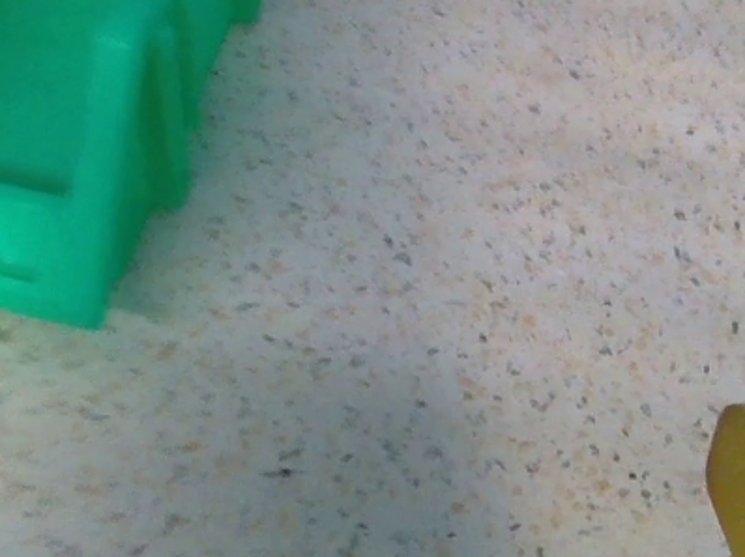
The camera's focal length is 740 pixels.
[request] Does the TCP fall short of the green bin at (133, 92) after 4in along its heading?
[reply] No
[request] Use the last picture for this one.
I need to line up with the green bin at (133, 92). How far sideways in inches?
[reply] Left: 1.7in
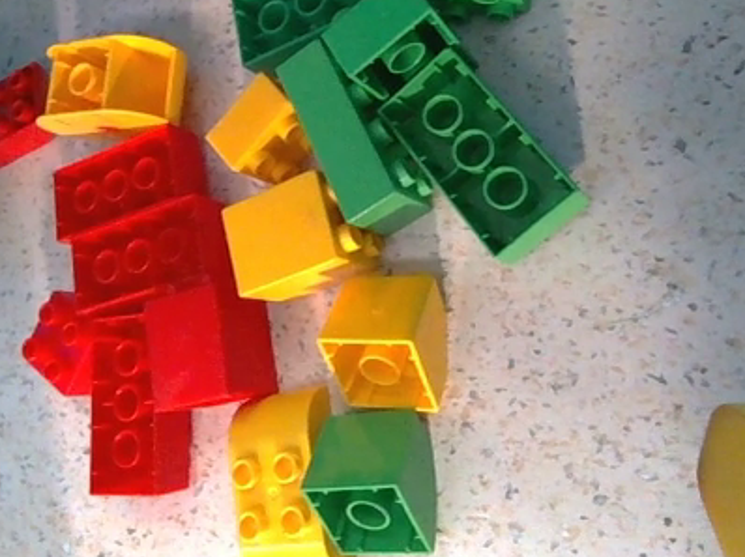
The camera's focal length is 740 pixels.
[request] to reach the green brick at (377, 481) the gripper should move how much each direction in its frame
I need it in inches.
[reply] Right: 0.4in / down: 3.9in / forward: 3.1in
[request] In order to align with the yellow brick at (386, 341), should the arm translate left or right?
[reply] Right
